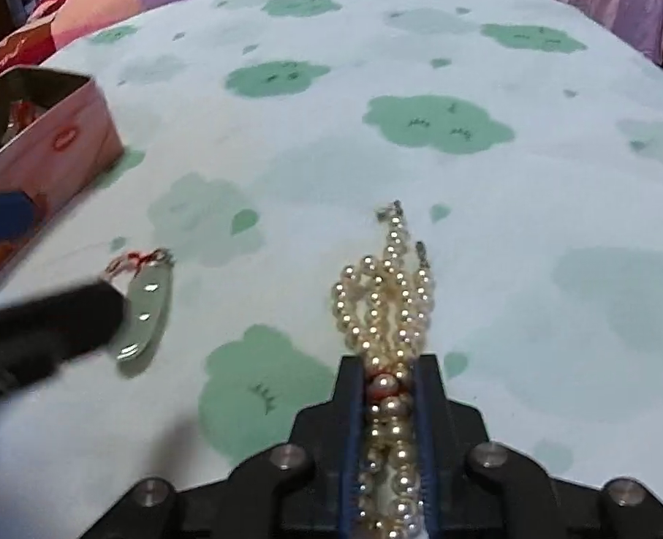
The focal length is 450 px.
From the viewpoint of this photo, the spot at pixel (235, 5) is 13.5 in away.
In this photo, of the spot at pixel (397, 110) and the spot at pixel (366, 491), the one closer to the camera is the spot at pixel (366, 491).
The estimated depth of the spot at pixel (273, 6) from the camera is 12.7 in.
